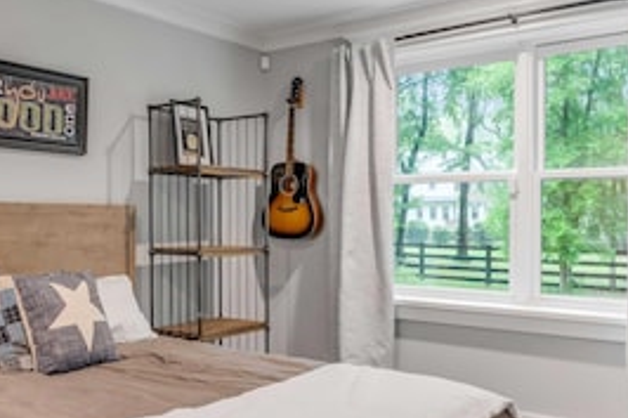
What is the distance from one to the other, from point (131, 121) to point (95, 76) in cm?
32

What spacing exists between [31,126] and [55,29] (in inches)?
20.6

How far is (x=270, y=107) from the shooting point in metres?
4.58

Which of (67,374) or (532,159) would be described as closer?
(67,374)

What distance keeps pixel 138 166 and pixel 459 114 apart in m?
1.89

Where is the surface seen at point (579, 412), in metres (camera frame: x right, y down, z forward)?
(1.31, 1.03, 3.55)

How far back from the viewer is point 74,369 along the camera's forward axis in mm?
2471

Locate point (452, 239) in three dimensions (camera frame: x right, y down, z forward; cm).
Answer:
(79, 18, 410)

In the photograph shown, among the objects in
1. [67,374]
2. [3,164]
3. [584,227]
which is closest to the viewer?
[67,374]

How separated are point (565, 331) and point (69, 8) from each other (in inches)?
118

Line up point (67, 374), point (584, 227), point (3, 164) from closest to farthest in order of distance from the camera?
point (67, 374), point (3, 164), point (584, 227)

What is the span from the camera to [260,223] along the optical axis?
4.53 m

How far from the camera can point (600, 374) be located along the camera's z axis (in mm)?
3499

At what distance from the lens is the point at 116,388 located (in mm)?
2199

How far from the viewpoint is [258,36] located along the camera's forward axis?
453cm

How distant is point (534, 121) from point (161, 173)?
81.4 inches

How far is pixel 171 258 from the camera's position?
3924 mm

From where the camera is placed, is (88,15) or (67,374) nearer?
(67,374)

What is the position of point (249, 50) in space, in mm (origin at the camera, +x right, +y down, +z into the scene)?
(-458, -1054, 4505)

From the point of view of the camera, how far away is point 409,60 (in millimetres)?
4159

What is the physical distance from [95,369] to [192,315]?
5.17ft

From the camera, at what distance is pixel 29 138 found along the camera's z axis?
10.1 feet
